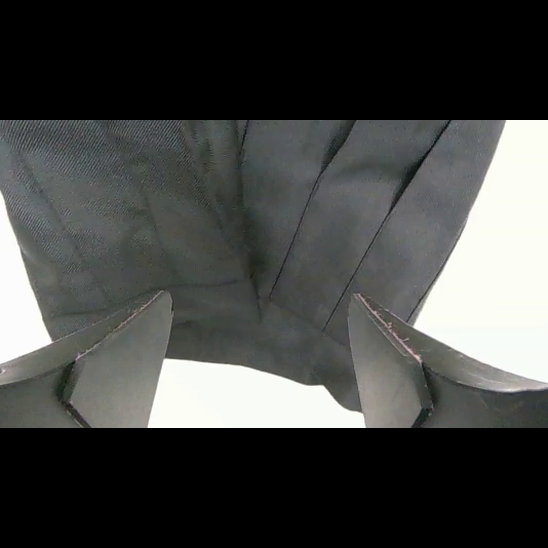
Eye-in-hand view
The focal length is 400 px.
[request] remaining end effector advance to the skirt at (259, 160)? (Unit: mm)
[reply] Roughly 83 mm.
